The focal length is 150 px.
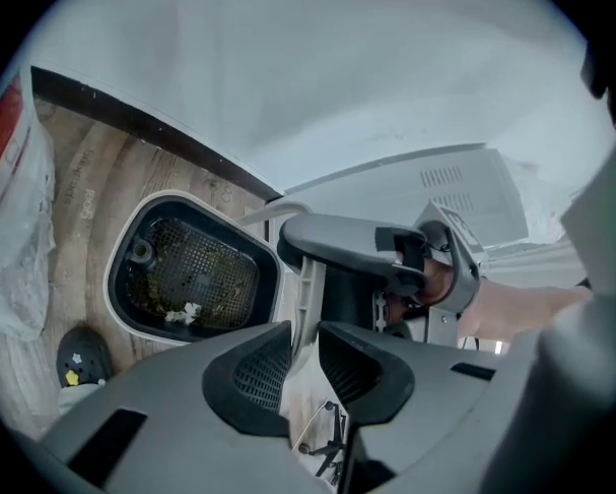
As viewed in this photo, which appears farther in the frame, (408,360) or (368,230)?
(368,230)

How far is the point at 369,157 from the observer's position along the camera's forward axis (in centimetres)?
38.2

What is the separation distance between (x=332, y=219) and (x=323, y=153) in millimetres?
353

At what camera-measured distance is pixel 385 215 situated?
0.390m

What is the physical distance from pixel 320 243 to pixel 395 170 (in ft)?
1.432

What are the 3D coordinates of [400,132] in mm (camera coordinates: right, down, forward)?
(223, -276, 290)

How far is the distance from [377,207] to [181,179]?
20.18 inches

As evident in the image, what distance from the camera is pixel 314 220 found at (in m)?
0.103

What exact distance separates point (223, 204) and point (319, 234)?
408 millimetres

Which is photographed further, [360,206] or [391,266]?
[360,206]

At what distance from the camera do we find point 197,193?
12.96 inches

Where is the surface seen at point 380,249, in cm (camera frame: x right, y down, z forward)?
(4.5, 0.1, 9.1)

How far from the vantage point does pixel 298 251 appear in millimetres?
103

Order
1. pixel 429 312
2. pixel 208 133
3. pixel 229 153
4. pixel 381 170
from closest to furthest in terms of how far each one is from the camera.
1. pixel 429 312
2. pixel 208 133
3. pixel 229 153
4. pixel 381 170

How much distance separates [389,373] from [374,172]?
485 millimetres

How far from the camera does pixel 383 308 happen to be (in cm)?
12.2

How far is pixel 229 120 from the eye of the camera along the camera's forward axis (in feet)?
0.796

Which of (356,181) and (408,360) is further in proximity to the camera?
(356,181)

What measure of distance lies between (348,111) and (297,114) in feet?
0.339

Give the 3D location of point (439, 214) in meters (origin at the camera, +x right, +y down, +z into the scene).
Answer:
(0.106, -0.026, 0.101)

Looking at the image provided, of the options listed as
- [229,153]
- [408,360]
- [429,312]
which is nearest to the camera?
[408,360]

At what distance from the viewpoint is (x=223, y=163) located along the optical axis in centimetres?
34.6

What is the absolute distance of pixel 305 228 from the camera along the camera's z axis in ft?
0.331
